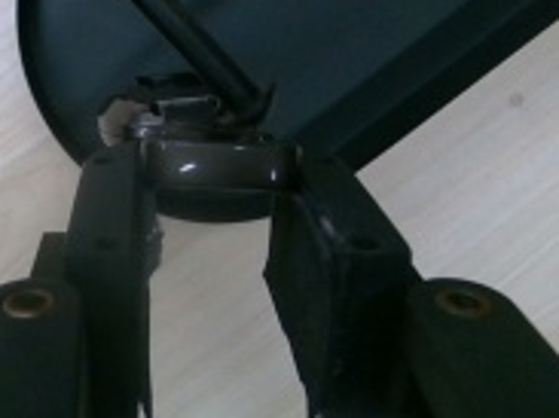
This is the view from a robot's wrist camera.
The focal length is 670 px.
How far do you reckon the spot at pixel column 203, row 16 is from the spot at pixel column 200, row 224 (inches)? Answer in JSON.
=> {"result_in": 3.4}
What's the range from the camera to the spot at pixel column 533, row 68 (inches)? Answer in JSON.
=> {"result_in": 11.8}
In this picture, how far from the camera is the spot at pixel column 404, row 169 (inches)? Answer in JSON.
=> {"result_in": 11.8}
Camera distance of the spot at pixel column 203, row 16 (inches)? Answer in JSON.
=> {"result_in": 10.2}
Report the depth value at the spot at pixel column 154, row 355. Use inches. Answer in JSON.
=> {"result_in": 11.7}
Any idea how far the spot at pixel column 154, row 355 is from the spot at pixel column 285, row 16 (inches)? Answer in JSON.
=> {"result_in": 6.2}
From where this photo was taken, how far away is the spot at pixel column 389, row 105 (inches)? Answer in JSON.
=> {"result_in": 11.3}
